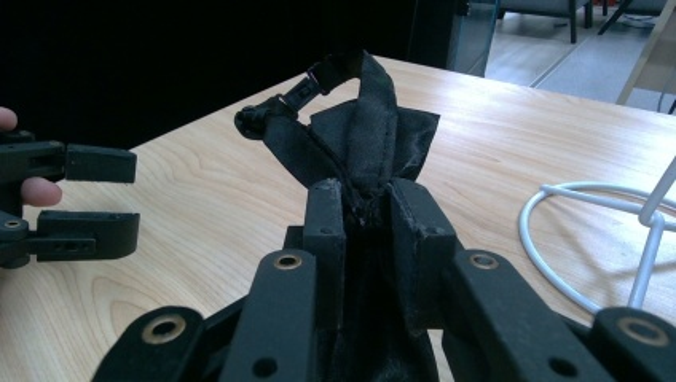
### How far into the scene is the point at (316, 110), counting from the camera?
40.4 cm.

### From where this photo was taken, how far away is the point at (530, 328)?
5.4 cm.

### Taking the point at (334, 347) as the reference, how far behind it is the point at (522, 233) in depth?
14.6 cm.

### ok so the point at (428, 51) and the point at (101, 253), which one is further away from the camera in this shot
The point at (428, 51).

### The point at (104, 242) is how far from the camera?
16.5 cm.

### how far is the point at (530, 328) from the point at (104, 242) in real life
18.0 cm.

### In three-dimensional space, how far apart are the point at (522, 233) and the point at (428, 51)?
126.1 cm.

